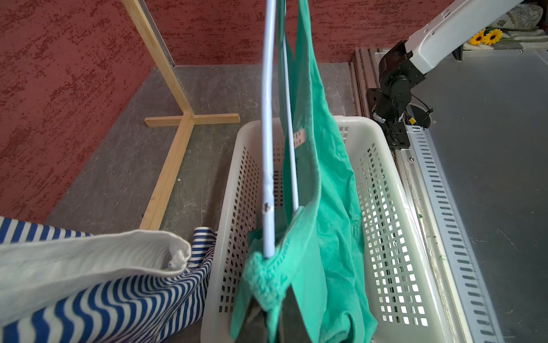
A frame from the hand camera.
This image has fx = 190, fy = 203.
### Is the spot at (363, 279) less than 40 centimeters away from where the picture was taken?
Yes

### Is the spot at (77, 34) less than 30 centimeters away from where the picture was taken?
No

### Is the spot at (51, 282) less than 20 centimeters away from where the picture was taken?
Yes

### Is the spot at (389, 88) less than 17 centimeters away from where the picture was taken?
No

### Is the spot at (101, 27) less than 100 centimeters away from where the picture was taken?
Yes

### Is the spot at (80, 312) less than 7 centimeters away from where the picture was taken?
No

